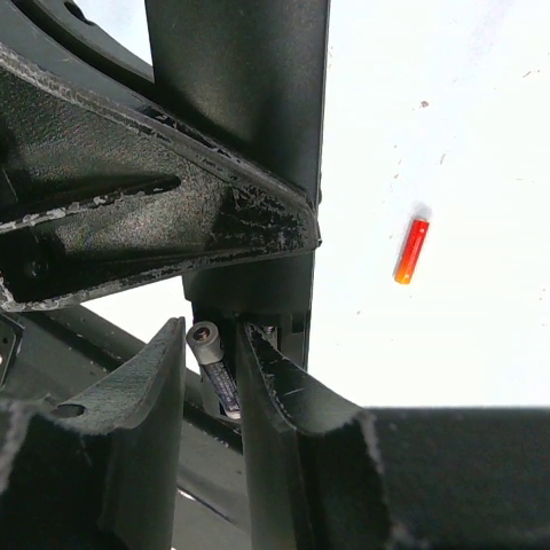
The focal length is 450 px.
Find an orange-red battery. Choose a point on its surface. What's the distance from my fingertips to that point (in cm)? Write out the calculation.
Where the fingertips would meet: pixel (209, 328), depth ≈ 14.9 cm
Orange-red battery: pixel (418, 229), depth ≈ 29.1 cm
Forward = object depth - fingertip depth = 29.1 - 14.9 = 14.2 cm
Right of the fingertips ≈ 13.5 cm
Down from the fingertips ≈ -4.8 cm
Straight-line distance = √(forward² + right² + down²) = √(14.2² + 13.5² + (-4.8)²) = 20.2 cm
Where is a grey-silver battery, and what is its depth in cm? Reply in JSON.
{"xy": [202, 338], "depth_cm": 13.9}
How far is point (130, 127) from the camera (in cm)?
9.9
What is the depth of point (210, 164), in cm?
10.3
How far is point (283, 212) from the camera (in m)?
0.107
